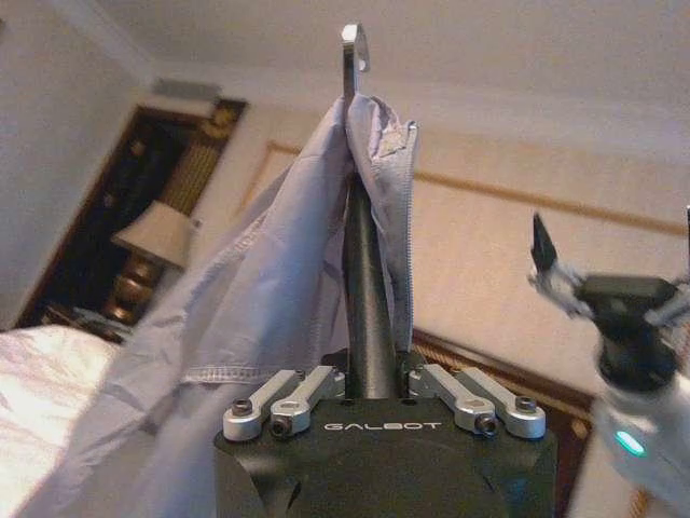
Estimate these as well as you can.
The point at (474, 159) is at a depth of 2.217 meters.
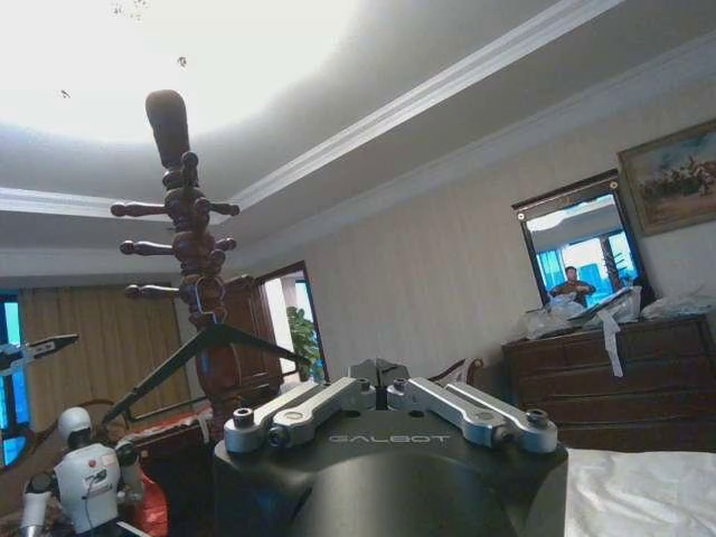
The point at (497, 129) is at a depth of 3.468 meters.
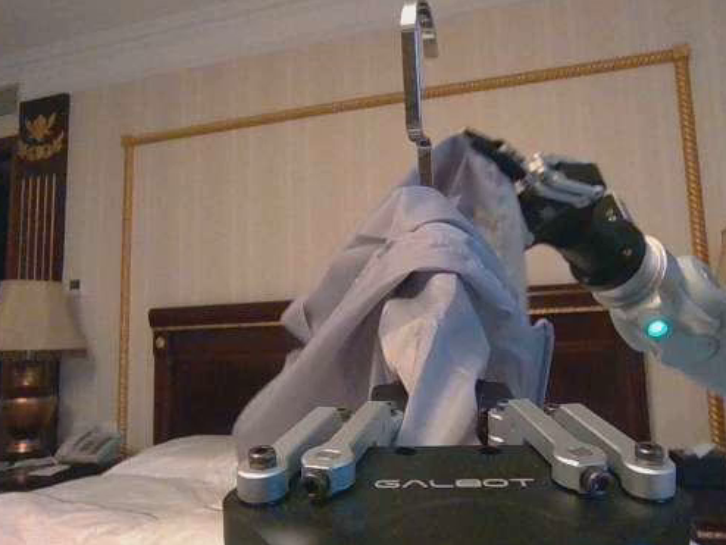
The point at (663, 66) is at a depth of 1.920 meters.
